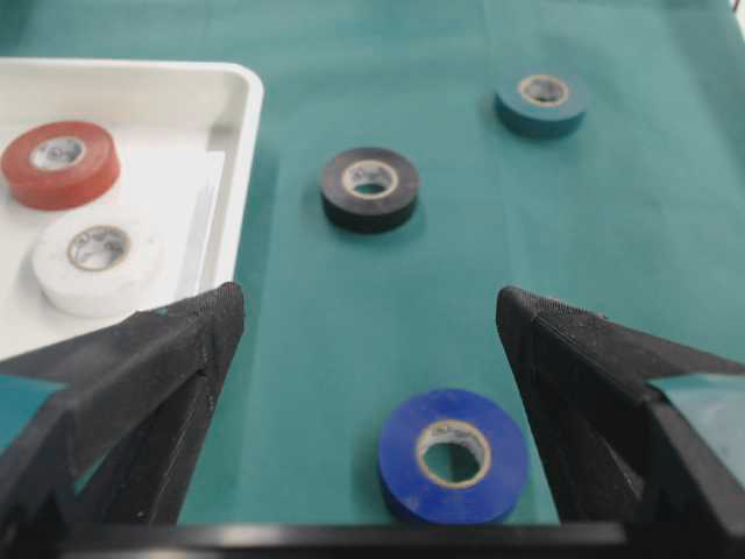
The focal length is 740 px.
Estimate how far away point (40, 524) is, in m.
0.085
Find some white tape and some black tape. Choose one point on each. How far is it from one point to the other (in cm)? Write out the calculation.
White tape: pixel (97, 256), depth ≈ 45.1 cm
Black tape: pixel (368, 183), depth ≈ 51.8 cm
Difference in the image plane ≈ 17.4 cm
Depth difference = 51.8 − 45.1 = 6.7 cm
Total distance = √(difference in the image plane² + depth difference²) = √(17.4² + 6.7²) = 18.6 cm
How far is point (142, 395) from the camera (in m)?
0.109
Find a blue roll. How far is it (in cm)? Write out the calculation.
Location: (461, 418)
Opposite edges: (378, 457), (526, 457)
Size in the image = 526 − 378 = 148 px
Actual size ≈ 7.4 cm
Distance = focal length × actual size / size in the image = 740 × 7.4 / 148 = 37.0 cm
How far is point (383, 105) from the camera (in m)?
0.580
